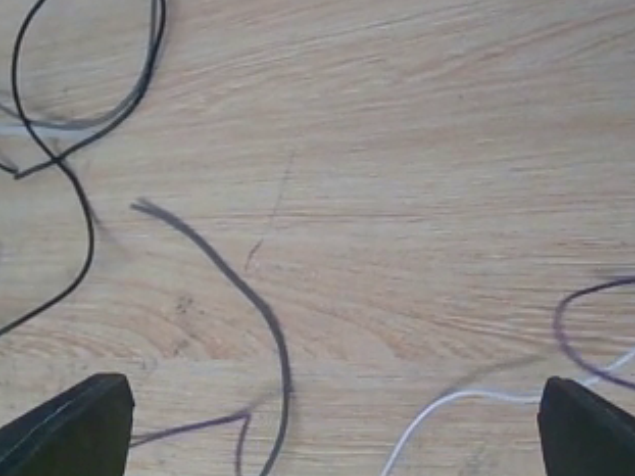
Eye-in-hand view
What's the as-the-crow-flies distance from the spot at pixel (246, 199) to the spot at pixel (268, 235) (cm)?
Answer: 2.3 centimeters
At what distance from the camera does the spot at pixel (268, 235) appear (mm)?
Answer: 374 millimeters
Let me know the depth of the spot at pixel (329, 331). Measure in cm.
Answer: 34.8 centimeters
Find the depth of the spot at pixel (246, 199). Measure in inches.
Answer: 15.1 inches
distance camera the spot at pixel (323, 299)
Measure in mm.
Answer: 354 millimeters
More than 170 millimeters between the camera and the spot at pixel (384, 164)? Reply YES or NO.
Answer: YES
